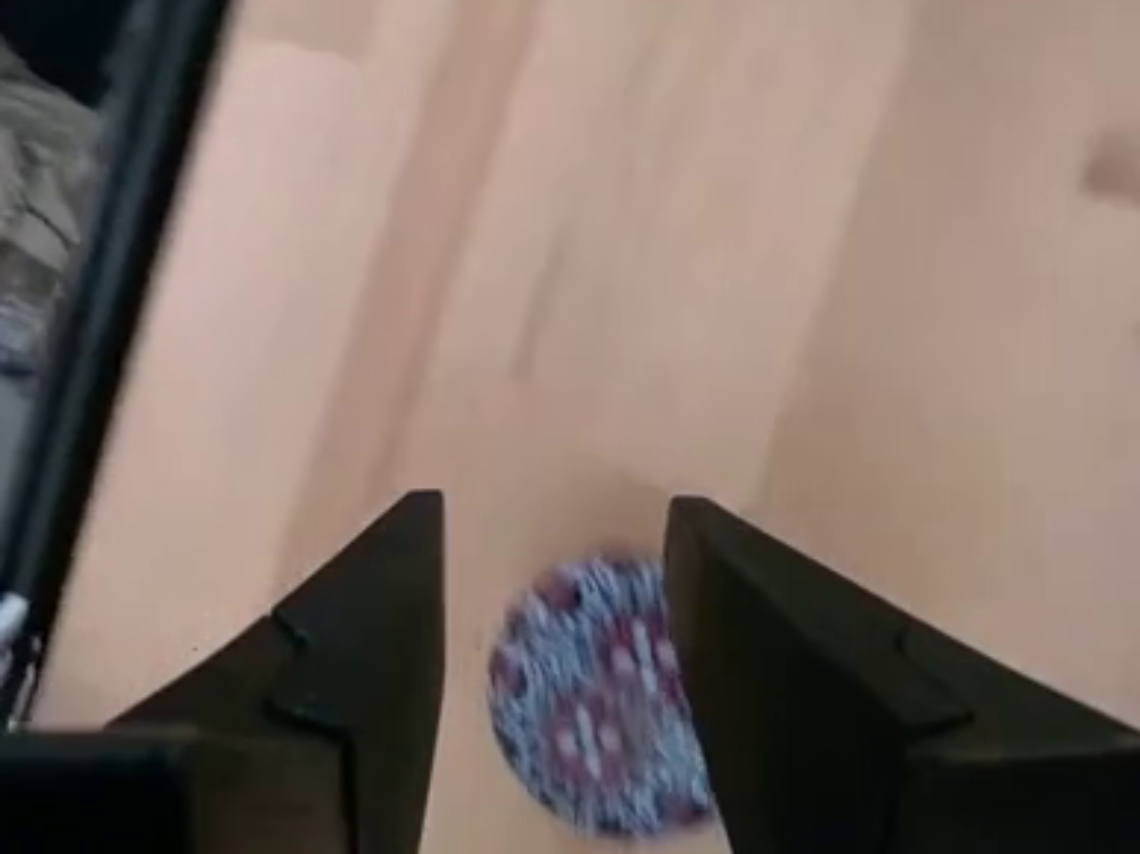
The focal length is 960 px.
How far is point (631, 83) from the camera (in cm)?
25.0
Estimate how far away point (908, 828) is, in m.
0.058
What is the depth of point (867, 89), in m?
0.232
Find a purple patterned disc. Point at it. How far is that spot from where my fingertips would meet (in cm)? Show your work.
Where the fingertips would meet: at (567, 541), depth ≈ 10.9 cm
Purple patterned disc: at (599, 699), depth ≈ 20.4 cm
Ahead = object depth - fingertip depth = 20.4 - 10.9 = 9.5 cm
Right of the fingertips ≈ 1.6 cm
Down from the fingertips ≈ 5.0 cm
Straight-line distance = √(ahead² + right² + down²) = √(9.5² + 1.6² + 5.0²) = 10.9 cm
